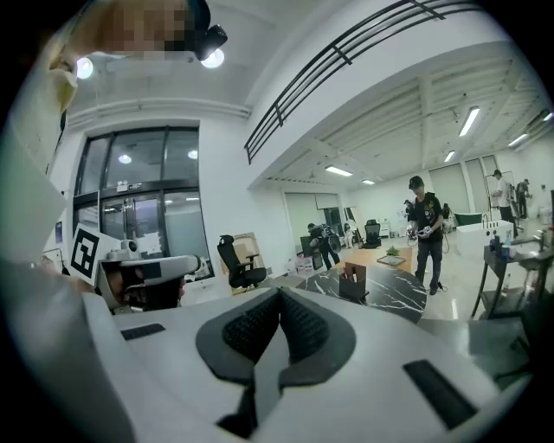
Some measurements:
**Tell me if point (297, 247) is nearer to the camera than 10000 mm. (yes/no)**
Yes

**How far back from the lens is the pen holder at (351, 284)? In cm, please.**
About 69.0 cm from the camera.

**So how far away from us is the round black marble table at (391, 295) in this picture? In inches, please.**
Looks like 21.5 in.

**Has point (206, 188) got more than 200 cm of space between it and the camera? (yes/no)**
Yes

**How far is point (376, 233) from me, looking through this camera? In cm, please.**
373.0 cm.

